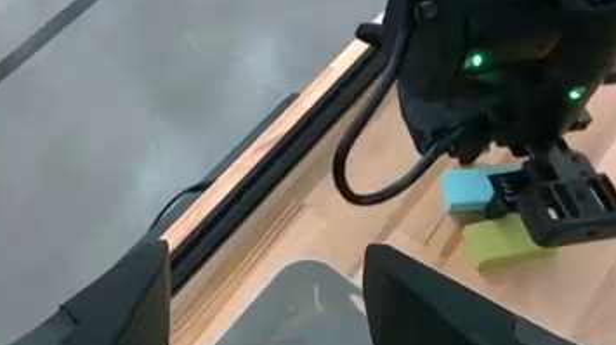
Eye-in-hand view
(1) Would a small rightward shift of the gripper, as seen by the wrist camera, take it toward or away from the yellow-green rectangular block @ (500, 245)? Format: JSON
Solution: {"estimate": "toward"}
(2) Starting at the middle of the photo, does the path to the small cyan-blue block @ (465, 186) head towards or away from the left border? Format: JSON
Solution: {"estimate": "away from"}
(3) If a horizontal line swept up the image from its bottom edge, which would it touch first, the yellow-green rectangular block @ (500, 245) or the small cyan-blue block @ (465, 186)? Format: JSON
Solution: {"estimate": "the yellow-green rectangular block"}
